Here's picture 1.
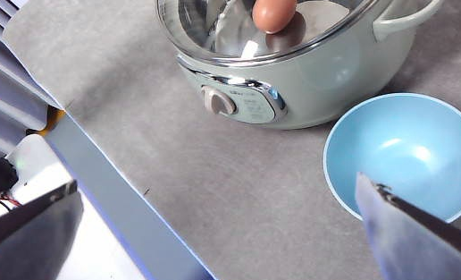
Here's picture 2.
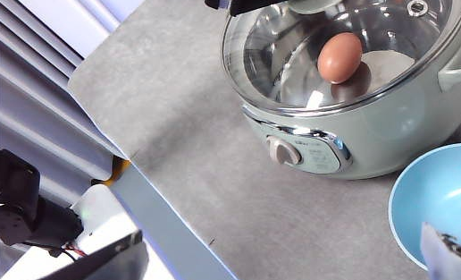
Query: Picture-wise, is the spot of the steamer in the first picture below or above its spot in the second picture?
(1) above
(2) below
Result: (1) above
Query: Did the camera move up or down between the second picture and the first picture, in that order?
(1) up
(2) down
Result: (2) down
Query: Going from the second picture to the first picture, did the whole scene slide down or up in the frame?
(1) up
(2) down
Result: (1) up
